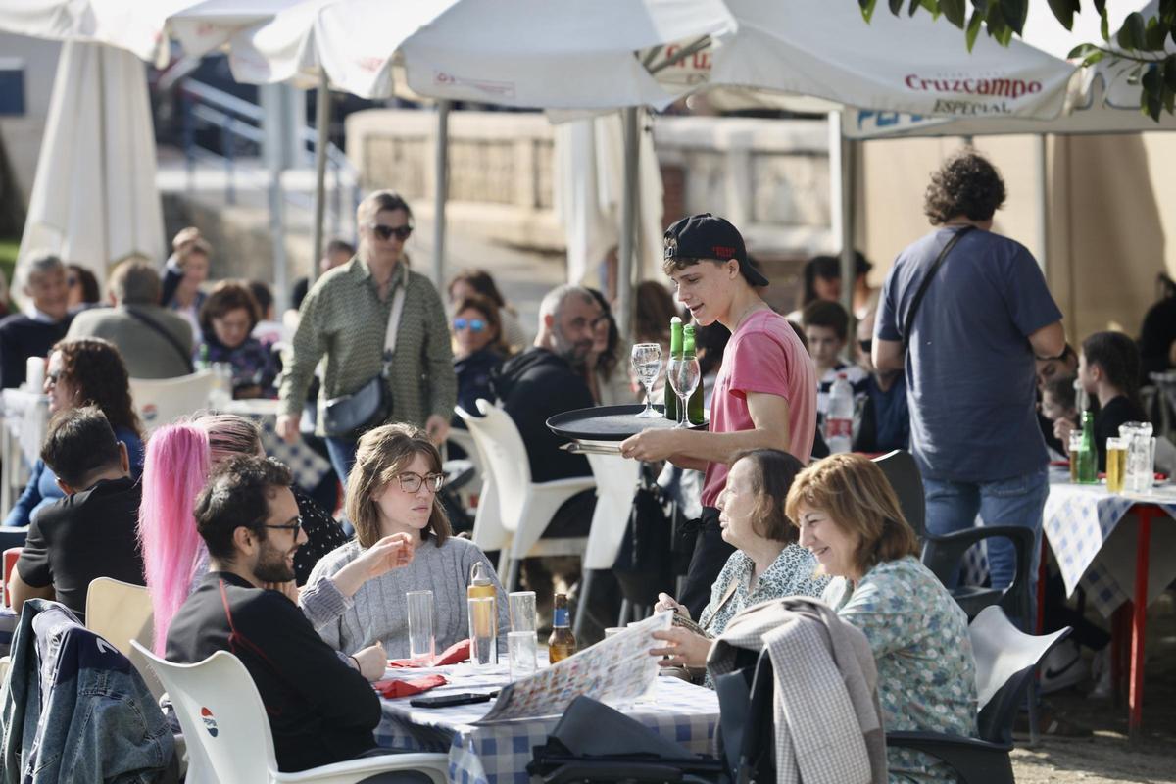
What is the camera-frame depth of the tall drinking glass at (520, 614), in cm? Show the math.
Opposite edges: (522, 591), (522, 632)
Real size across the line of sight ≈ 9.7 cm
Apparent size = 632 - 591 = 41 px
Focal length ≈ 3520 px
Distance = focal length × real size / apparent size = 3520 × 9.7 / 41 = 832.8 cm
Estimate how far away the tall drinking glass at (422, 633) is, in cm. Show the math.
Opposite edges: (419, 590), (423, 666)
Real size across the line of sight ≈ 18.7 cm
Apparent size = √((423 - 419)² + (666 - 590)²) = 76 px
Distance = focal length × real size / apparent size = 3520 × 18.7 / 76 = 866.1 cm
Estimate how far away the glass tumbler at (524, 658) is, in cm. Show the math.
Opposite edges: (519, 631), (521, 678)
Real size across the line of sight ≈ 11.1 cm
Apparent size = √((521 - 519)² + (678 - 631)²) = 47 px
Distance = focal length × real size / apparent size = 3520 × 11.1 / 47 = 831.3 cm
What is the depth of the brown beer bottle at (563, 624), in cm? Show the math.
Opposite edges: (560, 593), (560, 661)
Real size across the line of sight ≈ 16.3 cm
Apparent size = 661 - 593 = 68 px
Distance = focal length × real size / apparent size = 3520 × 16.3 / 68 = 843.8 cm
